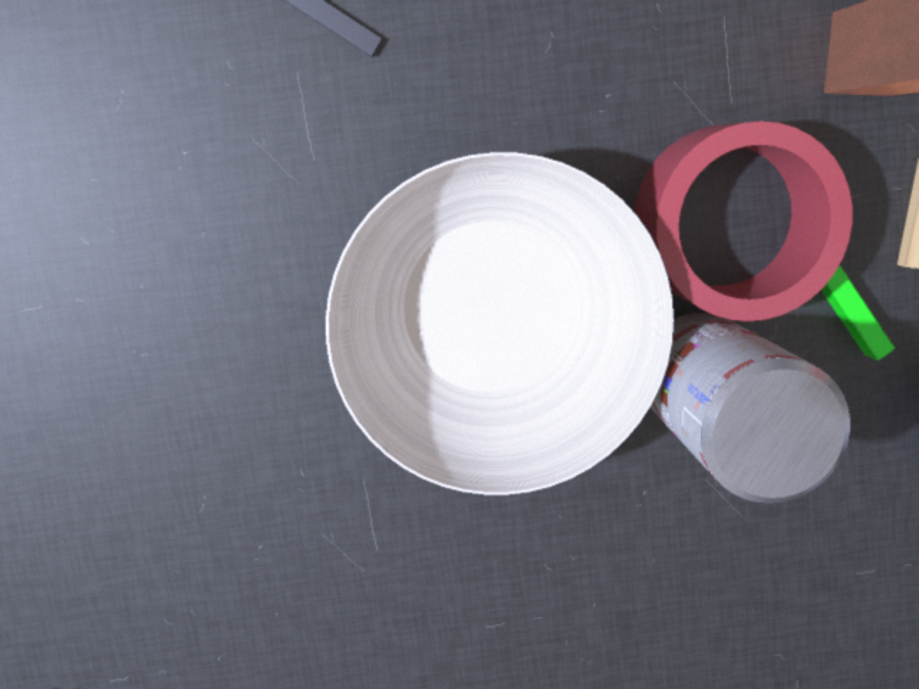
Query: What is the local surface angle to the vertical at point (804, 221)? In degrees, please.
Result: 0 deg.
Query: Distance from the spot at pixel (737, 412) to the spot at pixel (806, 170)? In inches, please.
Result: 5.6 in.
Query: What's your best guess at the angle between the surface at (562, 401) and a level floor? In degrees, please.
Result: 52 deg.
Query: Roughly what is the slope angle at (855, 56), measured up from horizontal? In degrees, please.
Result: 90 deg.
